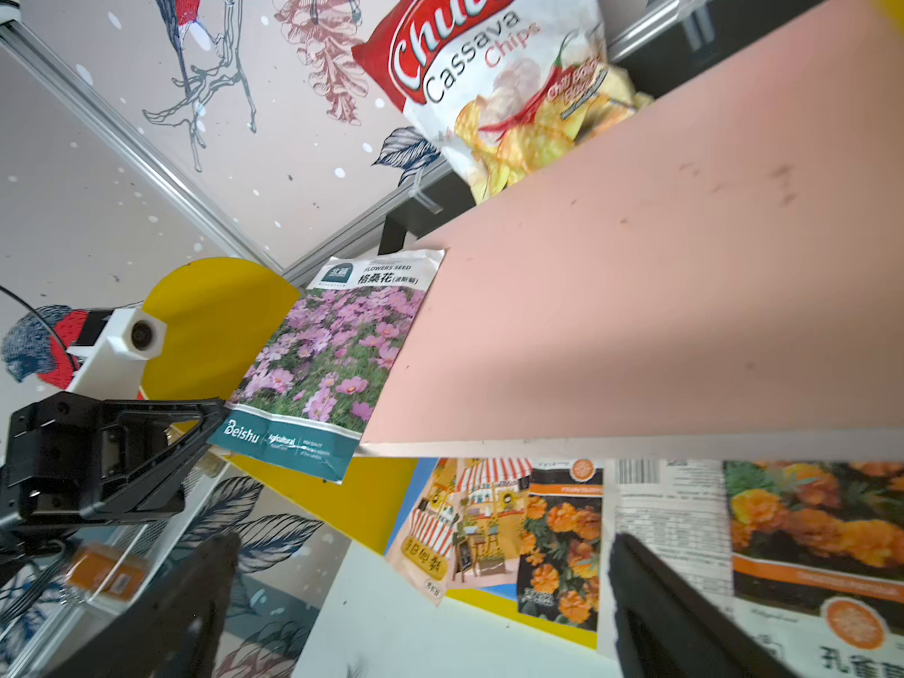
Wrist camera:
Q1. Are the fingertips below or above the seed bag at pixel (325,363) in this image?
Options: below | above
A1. below

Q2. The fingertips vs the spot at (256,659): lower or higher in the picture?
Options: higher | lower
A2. higher

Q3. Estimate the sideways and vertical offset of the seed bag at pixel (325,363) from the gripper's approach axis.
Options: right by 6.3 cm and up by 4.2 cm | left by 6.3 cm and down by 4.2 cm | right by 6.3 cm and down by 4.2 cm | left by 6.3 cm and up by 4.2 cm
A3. left by 6.3 cm and down by 4.2 cm

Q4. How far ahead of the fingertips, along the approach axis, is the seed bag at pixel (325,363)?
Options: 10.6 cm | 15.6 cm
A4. 15.6 cm

